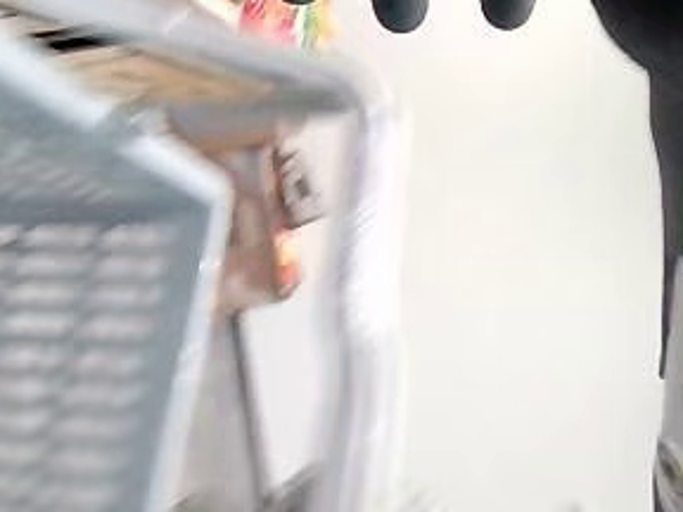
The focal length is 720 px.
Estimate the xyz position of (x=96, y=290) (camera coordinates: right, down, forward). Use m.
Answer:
(-0.110, 0.014, 0.360)

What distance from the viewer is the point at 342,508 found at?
0.276 metres

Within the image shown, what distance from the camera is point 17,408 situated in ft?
1.173

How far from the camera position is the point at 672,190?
7.7 centimetres

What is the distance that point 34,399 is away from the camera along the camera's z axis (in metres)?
0.357

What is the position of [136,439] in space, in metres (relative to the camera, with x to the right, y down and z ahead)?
(-0.087, 0.079, 0.346)

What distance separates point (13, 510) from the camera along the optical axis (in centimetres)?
34.9

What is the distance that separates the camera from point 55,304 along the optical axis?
1.188 feet

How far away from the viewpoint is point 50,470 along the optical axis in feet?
1.147

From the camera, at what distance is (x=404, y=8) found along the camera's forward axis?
19.2 cm

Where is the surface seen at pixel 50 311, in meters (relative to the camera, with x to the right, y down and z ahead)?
(-0.129, 0.024, 0.362)

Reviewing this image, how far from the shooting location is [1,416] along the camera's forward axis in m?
0.359
